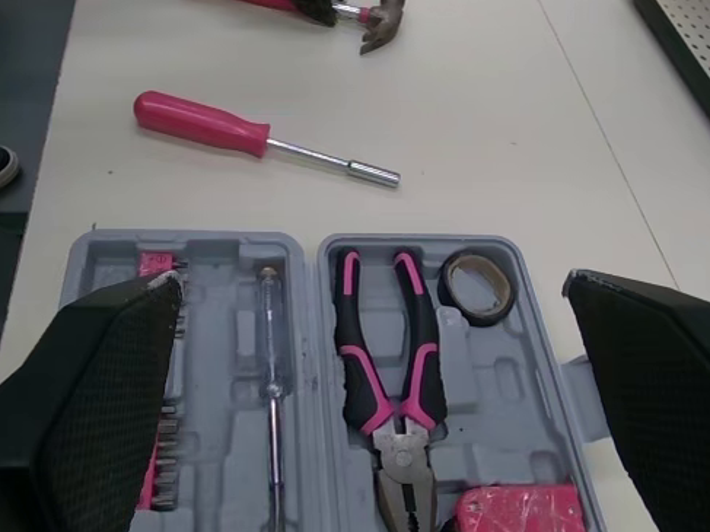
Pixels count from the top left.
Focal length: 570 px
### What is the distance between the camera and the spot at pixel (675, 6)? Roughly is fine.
50 cm

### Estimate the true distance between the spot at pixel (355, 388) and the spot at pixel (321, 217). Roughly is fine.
11 cm

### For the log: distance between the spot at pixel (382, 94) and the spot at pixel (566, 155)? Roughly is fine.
14 cm

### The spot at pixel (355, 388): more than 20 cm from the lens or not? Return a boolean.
true

